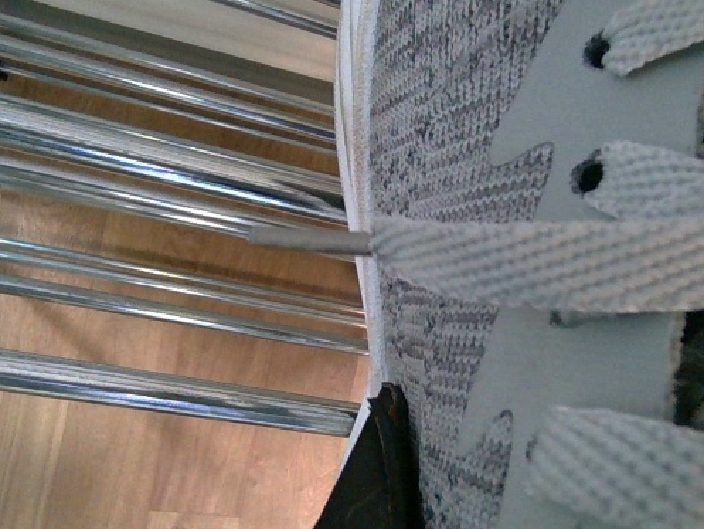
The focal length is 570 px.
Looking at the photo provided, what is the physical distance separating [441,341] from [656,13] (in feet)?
0.15

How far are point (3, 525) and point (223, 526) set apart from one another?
223mm

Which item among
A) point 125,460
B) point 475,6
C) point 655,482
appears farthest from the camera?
point 125,460

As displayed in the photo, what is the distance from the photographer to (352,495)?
69 millimetres

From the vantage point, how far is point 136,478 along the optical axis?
1.974 feet

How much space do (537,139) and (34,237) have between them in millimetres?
608

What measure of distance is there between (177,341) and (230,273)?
0.09m

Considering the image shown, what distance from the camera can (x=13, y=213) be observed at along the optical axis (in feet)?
1.86

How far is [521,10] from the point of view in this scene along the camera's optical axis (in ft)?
0.23

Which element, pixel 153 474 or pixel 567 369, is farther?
pixel 153 474

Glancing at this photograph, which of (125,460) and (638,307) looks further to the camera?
(125,460)

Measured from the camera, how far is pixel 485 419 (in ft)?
0.22

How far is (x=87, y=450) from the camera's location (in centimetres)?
59.2

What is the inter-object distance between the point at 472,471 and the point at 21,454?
2.119 feet

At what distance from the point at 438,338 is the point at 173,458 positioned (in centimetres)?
60.8

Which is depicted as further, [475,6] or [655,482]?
[475,6]

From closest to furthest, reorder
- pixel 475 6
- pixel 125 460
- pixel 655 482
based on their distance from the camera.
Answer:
pixel 655 482, pixel 475 6, pixel 125 460

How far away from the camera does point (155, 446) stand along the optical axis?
607mm

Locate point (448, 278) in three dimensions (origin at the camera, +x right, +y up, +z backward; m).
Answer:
(0.011, -0.002, -0.062)

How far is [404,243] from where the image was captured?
6.5cm

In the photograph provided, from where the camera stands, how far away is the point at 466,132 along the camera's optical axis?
7.7cm

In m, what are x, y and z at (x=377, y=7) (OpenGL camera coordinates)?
(0.005, 0.046, -0.103)

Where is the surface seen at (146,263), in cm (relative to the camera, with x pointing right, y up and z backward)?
(-21.6, 0.1, -59.5)
